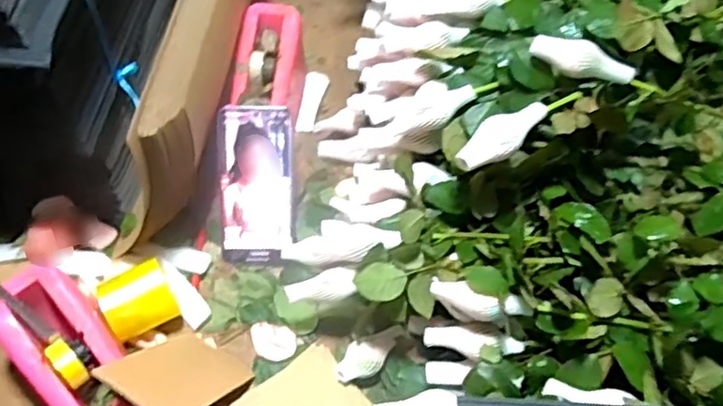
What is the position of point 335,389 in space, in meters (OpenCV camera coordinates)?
(-0.024, 0.165, 0.565)

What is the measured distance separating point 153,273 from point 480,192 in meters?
0.310

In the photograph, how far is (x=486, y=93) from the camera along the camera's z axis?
57.8cm

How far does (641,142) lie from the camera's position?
58.7 centimetres

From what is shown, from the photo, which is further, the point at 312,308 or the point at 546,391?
the point at 312,308

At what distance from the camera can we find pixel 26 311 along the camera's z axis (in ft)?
1.696

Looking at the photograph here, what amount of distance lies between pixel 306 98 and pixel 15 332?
414mm

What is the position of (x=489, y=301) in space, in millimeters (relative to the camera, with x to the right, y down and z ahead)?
(100, 77, 504)

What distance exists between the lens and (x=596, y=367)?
0.490m

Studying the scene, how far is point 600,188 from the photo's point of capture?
0.548m

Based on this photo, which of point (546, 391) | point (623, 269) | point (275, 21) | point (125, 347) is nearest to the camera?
point (546, 391)

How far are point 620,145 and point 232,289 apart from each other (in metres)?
0.402

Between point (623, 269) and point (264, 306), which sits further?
point (264, 306)

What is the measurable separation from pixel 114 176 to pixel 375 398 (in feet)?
1.091

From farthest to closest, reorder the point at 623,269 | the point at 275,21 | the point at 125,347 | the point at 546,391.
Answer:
the point at 275,21 > the point at 125,347 > the point at 623,269 > the point at 546,391

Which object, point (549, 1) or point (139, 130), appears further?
point (549, 1)

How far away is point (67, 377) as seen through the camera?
1.626ft

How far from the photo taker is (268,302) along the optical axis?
62.1cm

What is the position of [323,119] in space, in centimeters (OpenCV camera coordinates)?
(-4.5, -9.9, 74.8)

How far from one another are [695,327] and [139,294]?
47.3 centimetres

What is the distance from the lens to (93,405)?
0.530m

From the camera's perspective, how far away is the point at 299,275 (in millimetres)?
649

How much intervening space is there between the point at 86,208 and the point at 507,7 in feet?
1.522
